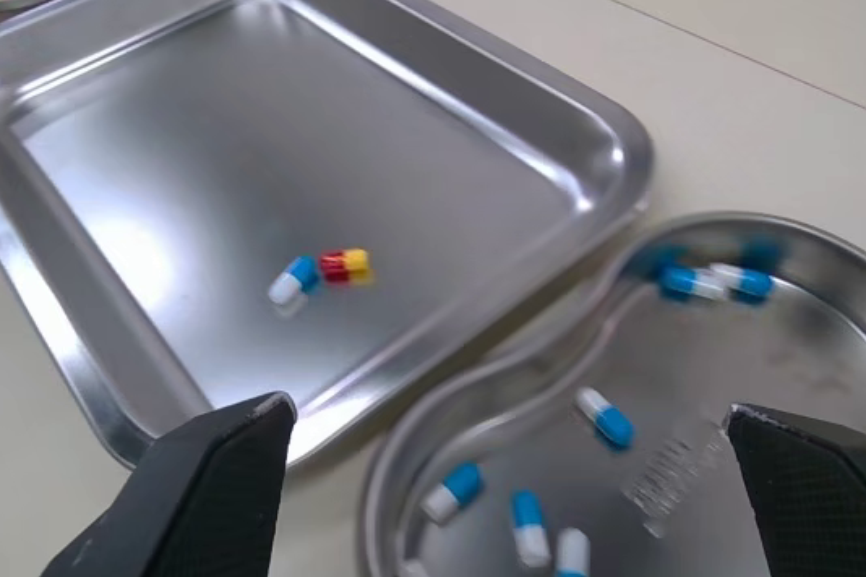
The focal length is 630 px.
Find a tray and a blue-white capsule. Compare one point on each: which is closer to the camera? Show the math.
Tray: at (844, 347), depth ≈ 20.2 cm
Blue-white capsule: at (458, 490), depth ≈ 18.1 cm
Comparison: 18.1 < 20.2
Closer: blue-white capsule
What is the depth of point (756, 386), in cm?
20.0
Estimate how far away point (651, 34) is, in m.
0.323
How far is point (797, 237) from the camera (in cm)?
20.2
